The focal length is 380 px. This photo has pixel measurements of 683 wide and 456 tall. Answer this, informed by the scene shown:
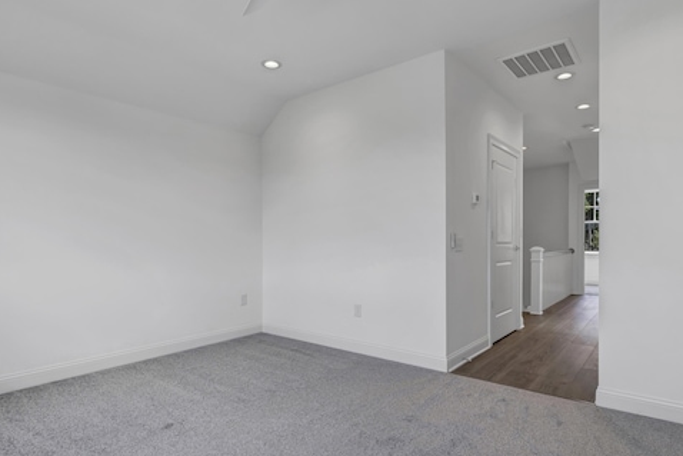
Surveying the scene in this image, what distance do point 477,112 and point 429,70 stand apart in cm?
77

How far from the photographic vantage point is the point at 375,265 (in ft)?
12.2

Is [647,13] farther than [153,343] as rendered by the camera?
No

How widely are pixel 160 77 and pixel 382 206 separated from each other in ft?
7.88

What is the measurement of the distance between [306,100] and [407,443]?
3607 millimetres

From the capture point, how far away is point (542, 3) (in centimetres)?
265

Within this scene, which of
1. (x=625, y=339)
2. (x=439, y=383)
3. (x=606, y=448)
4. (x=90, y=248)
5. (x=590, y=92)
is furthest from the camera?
(x=590, y=92)

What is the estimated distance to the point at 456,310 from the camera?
11.0 feet

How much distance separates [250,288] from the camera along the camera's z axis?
4727mm

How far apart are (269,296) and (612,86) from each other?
3971 millimetres

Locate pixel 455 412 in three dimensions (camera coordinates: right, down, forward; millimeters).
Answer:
(760, 1231, 2437)

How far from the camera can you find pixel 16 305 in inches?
121

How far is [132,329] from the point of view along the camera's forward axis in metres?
3.73

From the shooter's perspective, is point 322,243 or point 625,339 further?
point 322,243

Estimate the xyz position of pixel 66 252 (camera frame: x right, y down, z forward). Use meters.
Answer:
(-2.36, 0.22, 3.35)

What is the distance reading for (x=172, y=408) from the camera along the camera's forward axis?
2625 mm

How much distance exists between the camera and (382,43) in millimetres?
3211

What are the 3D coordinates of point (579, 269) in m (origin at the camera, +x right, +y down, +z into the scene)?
(5.05, 0.89, 7.79)

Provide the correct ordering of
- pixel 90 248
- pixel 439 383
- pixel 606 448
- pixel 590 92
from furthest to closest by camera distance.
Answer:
pixel 590 92
pixel 90 248
pixel 439 383
pixel 606 448

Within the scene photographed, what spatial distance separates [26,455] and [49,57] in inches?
112

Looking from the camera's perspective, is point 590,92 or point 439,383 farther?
point 590,92

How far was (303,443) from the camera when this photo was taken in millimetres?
2095

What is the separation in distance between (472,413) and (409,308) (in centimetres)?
116
